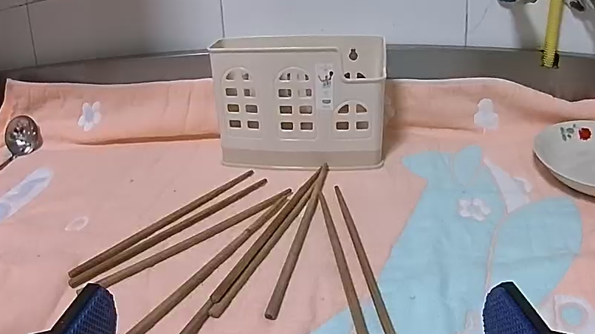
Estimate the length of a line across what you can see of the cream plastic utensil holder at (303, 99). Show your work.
Physical size ≈ 18.8 cm
Edges: (216, 103), (383, 102)
Size in pixels = √((383 − 216)² + (103 − 102)²) = 167 px
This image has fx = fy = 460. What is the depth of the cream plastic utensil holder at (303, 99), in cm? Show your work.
Depth = focal length × physical size ÷ size in pixels = 460 × 18.8 ÷ 167 = 51.8 cm
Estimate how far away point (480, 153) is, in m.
0.539
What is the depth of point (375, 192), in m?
0.473
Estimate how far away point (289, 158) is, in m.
0.524
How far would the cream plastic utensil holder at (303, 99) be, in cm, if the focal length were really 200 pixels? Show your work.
Depth = focal length × physical size ÷ size in pixels = 200 × 18.8 ÷ 167 = 22.5 cm
